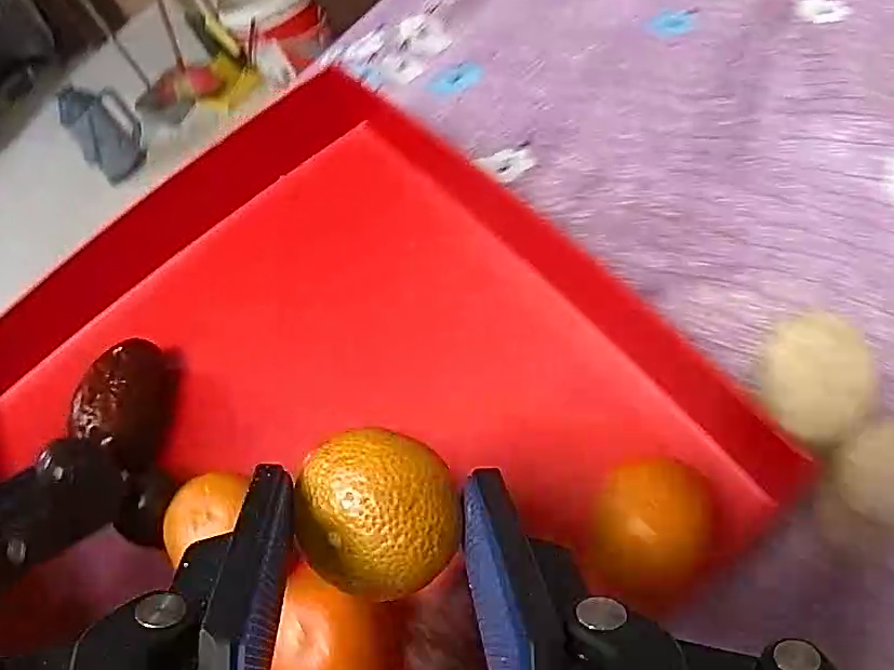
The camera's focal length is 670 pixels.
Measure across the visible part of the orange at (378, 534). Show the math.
True size ≈ 3.2 cm
Edges: (377, 601), (380, 428)
Size in the image = √((380 - 377)² + (601 - 428)²) = 173 px
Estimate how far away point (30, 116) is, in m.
3.036
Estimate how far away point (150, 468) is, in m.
0.199
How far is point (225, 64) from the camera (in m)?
2.088
